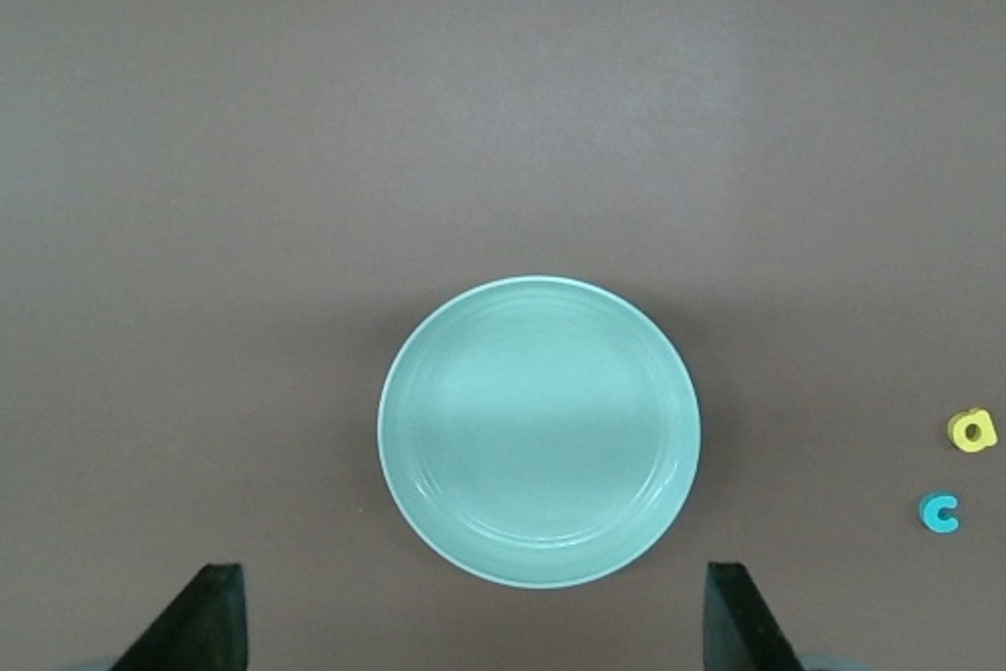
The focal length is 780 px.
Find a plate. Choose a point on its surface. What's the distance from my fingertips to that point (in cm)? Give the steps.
Where the fingertips would meet: at (477, 580), depth ≈ 16.4 cm
Plate: at (541, 408), depth ≈ 49.7 cm
Forward = object depth - fingertip depth = 49.7 - 16.4 = 33.3 cm
Right of the fingertips ≈ 2.0 cm
Down from the fingertips ≈ 1.6 cm
Straight-line distance = √(forward² + right² + down²) = √(33.3² + 2.0² + 1.6²) = 33.4 cm
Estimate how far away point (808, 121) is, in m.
0.471
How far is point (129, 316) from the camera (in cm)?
50.7
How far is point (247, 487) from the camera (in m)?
0.517
